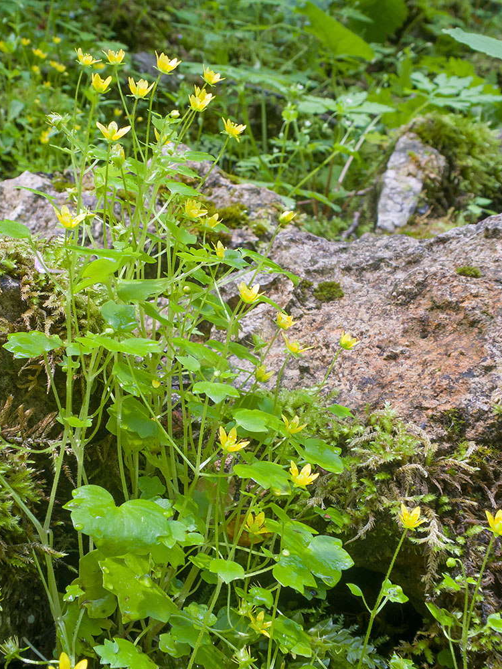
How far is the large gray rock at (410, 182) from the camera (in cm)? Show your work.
Opposite edges: (426, 144), (386, 231)
Actual size: about 6.2 cm
Apparent size = sqrt((426 - 386)^2 + (231 - 144)^2) = 96 px
Focal length: about 890 px
Depth = focal length * actual size / apparent size = 890 * 6.2 / 96 = 57.5 cm
